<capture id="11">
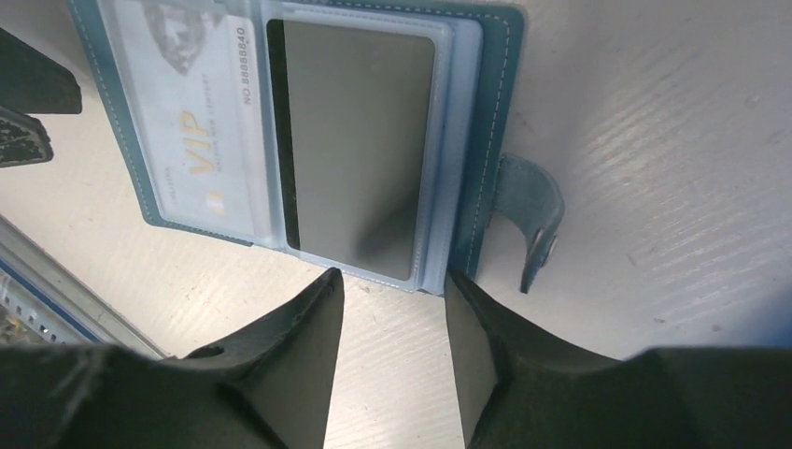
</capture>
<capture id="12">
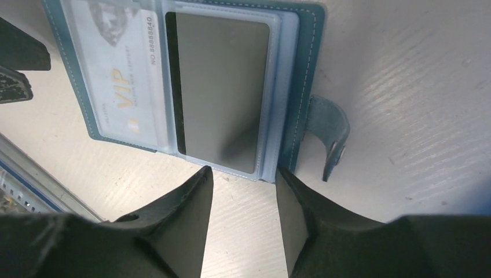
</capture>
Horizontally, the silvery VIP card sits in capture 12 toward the left.
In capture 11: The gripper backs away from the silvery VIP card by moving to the right.
